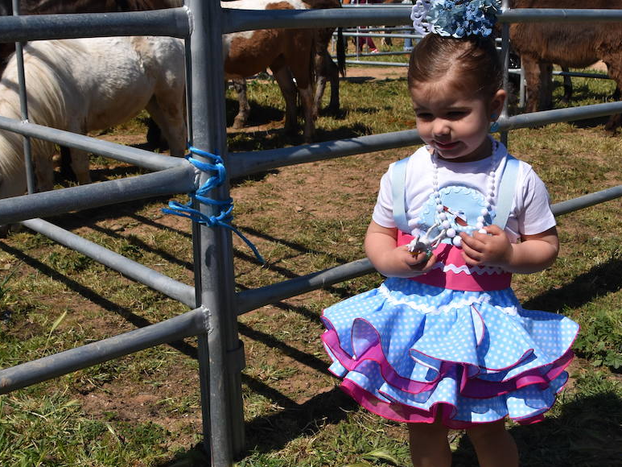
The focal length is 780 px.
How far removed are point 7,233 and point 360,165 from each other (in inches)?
108

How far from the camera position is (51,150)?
4.98m

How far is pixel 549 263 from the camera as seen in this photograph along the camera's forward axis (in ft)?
5.49

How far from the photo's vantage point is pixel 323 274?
218 centimetres

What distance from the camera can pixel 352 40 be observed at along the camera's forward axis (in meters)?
21.6

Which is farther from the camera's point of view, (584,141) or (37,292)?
(584,141)

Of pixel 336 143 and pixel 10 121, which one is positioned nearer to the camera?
pixel 336 143

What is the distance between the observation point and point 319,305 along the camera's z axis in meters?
3.34

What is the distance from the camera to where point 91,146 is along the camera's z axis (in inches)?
86.0

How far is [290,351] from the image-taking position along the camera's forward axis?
2.91m

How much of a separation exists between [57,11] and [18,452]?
4.45 metres

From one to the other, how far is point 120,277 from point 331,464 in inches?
78.3

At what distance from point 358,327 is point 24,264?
110 inches

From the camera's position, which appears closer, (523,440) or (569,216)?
(523,440)

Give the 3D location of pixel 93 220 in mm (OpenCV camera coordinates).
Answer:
(-1334, -81, 4880)

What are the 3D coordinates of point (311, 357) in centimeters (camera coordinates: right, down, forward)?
(0, 45, 284)

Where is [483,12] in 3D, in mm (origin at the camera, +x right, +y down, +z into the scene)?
(355, -455, 1583)

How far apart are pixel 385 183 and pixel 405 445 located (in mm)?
841

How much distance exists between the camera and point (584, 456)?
213 centimetres

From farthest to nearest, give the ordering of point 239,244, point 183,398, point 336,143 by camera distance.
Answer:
point 239,244 > point 183,398 > point 336,143

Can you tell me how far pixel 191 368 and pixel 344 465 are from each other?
2.91 feet

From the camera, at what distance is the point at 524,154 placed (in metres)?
6.27

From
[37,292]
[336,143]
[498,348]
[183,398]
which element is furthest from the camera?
[37,292]
